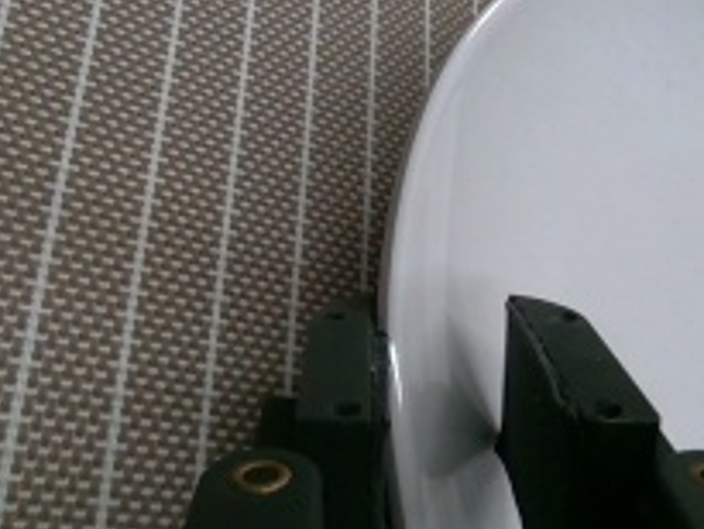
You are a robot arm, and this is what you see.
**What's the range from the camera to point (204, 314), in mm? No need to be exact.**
About 117 mm

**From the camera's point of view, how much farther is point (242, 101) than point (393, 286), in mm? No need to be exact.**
About 39 mm

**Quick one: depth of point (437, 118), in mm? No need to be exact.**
About 109 mm

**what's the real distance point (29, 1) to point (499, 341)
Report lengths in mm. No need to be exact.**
About 91 mm

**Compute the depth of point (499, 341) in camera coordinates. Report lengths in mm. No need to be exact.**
About 116 mm

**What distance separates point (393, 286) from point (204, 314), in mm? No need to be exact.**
About 36 mm

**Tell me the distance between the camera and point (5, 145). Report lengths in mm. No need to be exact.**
About 112 mm

